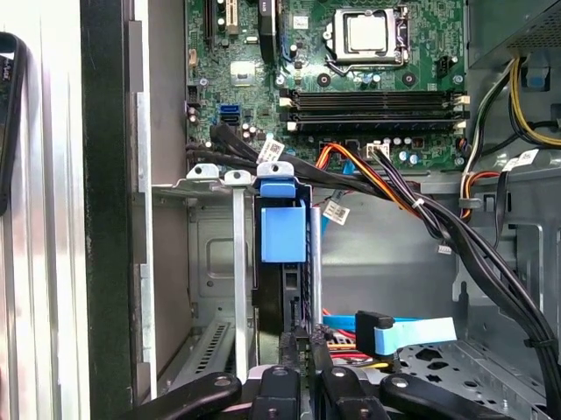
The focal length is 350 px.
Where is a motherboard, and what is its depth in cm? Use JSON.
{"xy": [363, 74], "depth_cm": 30.2}
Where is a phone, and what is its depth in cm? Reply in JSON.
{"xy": [14, 44], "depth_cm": 30.8}
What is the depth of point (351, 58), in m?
0.299
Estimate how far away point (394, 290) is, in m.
0.323
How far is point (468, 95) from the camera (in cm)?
28.6
